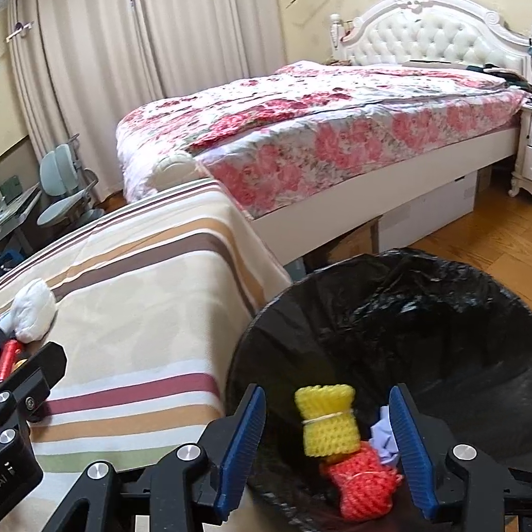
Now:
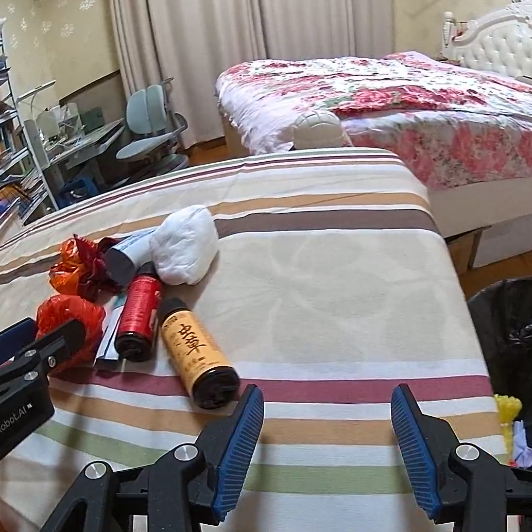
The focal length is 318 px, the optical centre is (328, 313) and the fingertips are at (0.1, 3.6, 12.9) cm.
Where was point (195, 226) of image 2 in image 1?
[31, 297]
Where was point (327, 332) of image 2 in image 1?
[100, 358]
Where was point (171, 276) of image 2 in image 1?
[22, 337]
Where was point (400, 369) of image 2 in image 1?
[136, 377]
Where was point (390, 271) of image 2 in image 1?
[153, 297]
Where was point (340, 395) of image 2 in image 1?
[96, 402]
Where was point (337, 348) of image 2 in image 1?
[102, 368]
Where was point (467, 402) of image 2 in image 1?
[177, 398]
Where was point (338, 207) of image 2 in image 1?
[138, 251]
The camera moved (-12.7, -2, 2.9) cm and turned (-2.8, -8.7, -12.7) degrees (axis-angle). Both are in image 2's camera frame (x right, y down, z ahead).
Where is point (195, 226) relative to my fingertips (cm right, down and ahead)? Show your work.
In image 1: (31, 297)
Lens distortion: too large to triangulate
Depth by eye ≈ 18.3 cm
Right of the camera ≈ -8.4 cm
Down from the camera ≈ -5.5 cm
Offset = (right, down, depth) - fingertips = (-8.4, -5.5, 18.3) - (0.1, 3.6, 12.9) = (-8.5, -9.1, 5.4) cm
Between the fingers? no
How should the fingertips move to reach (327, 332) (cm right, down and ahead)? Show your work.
In image 1: (100, 358)
Lens distortion: too large to triangulate
Depth by eye ≈ 16.3 cm
Right of the camera = (x - centre x) · depth / focal length = (327 - 328) · 16.3 / 318 = -0.1 cm
Down from the camera = (y - centre y) · depth / focal length = (332 - 313) · 16.3 / 318 = 1.0 cm
Offset = (right, down, depth) - fingertips = (-0.1, 1.0, 16.3) - (0.1, 3.6, 12.9) = (-0.2, -2.6, 3.4) cm
Between the fingers? no
